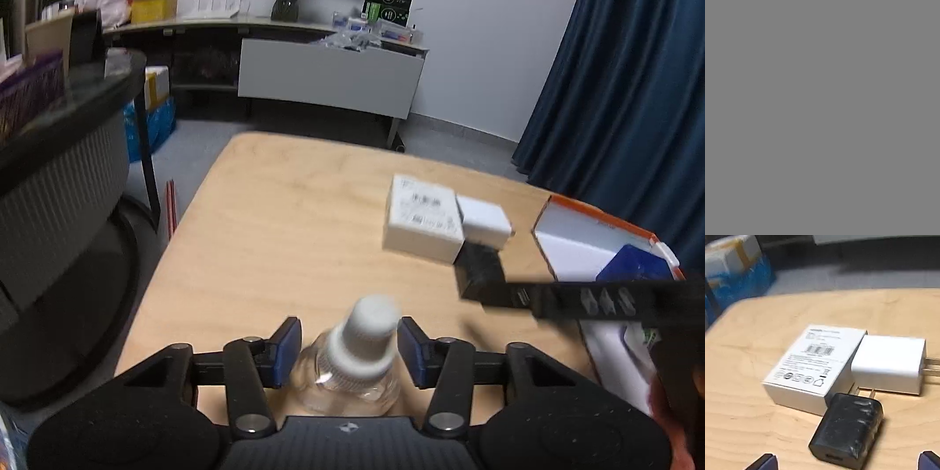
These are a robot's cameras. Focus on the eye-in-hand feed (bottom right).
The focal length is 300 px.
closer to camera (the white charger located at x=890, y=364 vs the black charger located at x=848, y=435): black charger
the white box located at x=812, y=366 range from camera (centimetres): 22.8
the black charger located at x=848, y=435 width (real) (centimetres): 3.7
